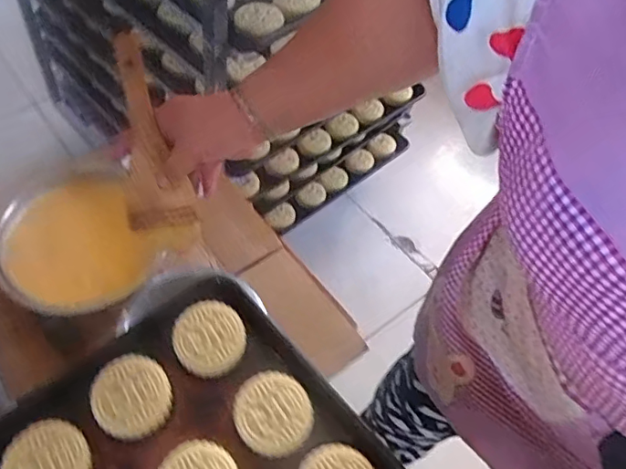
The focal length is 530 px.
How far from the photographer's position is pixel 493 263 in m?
0.550

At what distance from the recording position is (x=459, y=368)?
59.6 cm

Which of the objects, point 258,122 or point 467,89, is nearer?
point 467,89

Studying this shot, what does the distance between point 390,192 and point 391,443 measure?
3.250ft

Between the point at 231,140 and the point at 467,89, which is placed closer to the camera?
the point at 467,89

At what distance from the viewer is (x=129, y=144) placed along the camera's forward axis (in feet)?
1.750

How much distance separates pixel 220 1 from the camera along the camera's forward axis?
26.67 inches

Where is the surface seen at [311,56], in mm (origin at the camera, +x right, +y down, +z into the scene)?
(-2, -163, 482)

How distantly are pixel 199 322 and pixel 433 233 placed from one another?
4.439 feet

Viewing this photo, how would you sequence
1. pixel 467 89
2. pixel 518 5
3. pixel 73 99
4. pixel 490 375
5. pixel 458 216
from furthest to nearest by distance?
1. pixel 458 216
2. pixel 73 99
3. pixel 490 375
4. pixel 467 89
5. pixel 518 5

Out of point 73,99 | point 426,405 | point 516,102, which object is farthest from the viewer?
point 73,99

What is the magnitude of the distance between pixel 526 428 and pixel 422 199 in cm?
127.6

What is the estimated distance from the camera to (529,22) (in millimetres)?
257

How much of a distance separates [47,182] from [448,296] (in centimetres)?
55.9

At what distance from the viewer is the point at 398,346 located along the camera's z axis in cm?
135.7

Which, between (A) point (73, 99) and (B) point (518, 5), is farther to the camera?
(A) point (73, 99)

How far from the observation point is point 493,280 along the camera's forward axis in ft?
1.818

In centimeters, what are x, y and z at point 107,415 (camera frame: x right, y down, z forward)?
(-19.3, 16.9, 48.2)

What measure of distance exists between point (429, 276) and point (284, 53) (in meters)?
1.104

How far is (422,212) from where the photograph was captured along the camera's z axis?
181.8 centimetres

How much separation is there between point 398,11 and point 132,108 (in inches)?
10.27

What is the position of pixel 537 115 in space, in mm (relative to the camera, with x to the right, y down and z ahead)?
(110, -59, 274)

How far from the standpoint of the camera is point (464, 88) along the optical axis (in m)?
0.324
